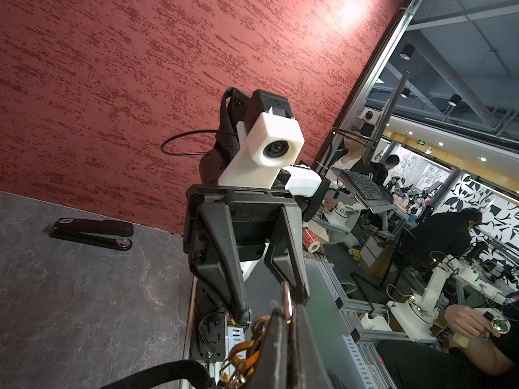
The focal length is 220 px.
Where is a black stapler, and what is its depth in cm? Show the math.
Pixel: (75, 230)
Opposite edges: (90, 244), (94, 220)
Apparent size = √((94 − 90)² + (244 − 220)²) = 24 px
True size ≈ 5.5 cm
Distance = focal length × true size / apparent size = 220 × 5.5 / 24 = 50.4 cm
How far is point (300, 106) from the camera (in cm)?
67.6
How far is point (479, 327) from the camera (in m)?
0.658
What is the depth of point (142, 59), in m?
0.524
